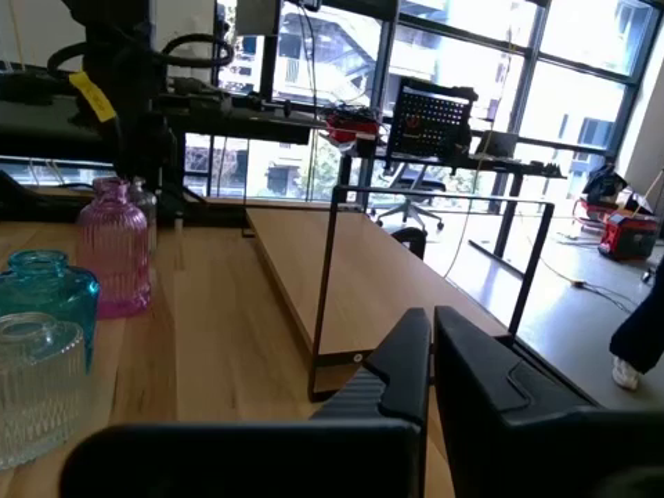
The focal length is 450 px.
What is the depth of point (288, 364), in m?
0.412
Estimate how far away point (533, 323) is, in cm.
264.7
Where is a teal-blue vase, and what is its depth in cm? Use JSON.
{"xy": [51, 288], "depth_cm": 30.9}
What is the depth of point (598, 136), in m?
4.788
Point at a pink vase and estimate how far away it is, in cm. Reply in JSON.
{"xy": [112, 233], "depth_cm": 41.3}
